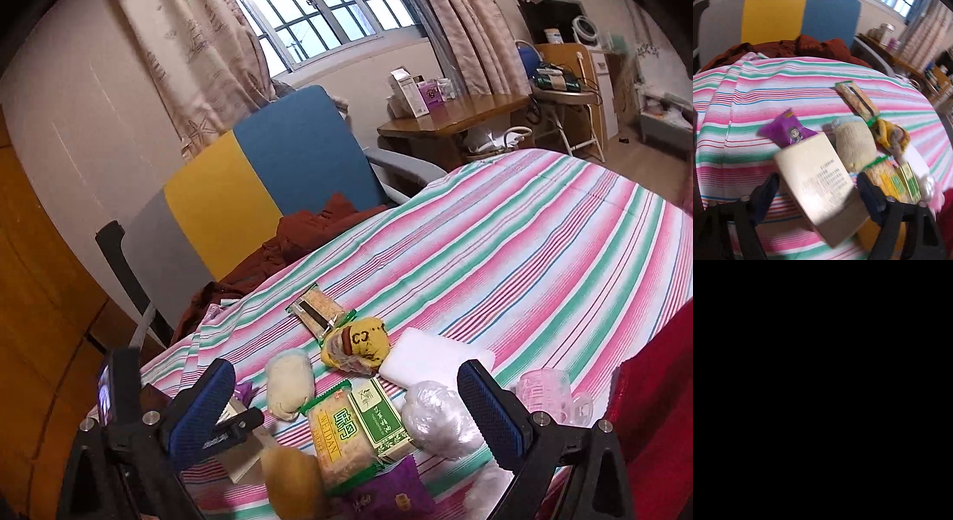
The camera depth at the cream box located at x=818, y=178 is 3.5 inches.
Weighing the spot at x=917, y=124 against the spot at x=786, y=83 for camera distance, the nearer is the spot at x=786, y=83.
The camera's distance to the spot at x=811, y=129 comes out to 7.0 inches.
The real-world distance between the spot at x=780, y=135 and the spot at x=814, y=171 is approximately 2.8 inches.
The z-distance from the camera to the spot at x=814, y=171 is 3.6 inches.
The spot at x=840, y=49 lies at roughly 12.9 inches from the camera.
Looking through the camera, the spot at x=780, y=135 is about 5.6 inches away.
